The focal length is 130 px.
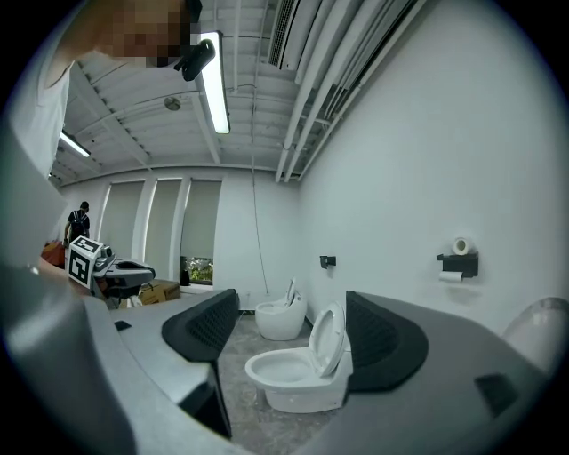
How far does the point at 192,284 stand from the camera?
2.142 m

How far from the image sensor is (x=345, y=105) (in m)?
1.001

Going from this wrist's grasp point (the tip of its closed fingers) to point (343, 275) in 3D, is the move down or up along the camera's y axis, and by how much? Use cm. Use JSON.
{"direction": "down", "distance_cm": 42.6}

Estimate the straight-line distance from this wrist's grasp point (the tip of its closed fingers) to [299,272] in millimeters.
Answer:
2437

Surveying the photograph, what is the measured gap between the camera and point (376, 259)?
81.5cm

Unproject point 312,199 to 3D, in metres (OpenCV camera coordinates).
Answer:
(0.427, -0.392, 2.057)

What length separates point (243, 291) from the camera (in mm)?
2167

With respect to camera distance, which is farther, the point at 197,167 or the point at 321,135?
the point at 197,167

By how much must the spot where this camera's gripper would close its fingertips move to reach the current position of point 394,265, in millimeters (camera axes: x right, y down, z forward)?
(674, 197, 561)

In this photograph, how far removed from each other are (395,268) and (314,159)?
1.926 metres

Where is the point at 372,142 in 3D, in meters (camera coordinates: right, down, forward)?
(0.686, -0.648, 0.852)

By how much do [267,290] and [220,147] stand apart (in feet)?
8.994

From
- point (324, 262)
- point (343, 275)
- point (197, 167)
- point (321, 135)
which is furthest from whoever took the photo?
point (197, 167)

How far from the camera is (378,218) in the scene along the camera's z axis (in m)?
0.830

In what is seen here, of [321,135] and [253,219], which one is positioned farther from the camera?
[253,219]

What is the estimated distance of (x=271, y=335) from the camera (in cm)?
139.0

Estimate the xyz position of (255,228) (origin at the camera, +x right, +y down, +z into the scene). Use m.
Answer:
(-0.545, 0.080, 2.425)

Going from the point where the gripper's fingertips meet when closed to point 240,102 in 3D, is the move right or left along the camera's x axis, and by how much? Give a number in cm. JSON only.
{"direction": "left", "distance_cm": 57.4}

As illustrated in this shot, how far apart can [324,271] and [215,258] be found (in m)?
1.834

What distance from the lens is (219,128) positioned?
138.8 centimetres

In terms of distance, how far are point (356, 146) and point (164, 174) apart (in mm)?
3538

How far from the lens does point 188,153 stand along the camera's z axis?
6.972 feet

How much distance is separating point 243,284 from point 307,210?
1.728 metres

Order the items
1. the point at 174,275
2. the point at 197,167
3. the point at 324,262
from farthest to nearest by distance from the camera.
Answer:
1. the point at 197,167
2. the point at 174,275
3. the point at 324,262

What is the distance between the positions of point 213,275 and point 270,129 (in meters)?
2.612

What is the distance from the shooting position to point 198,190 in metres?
2.515

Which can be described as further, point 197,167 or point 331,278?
point 197,167
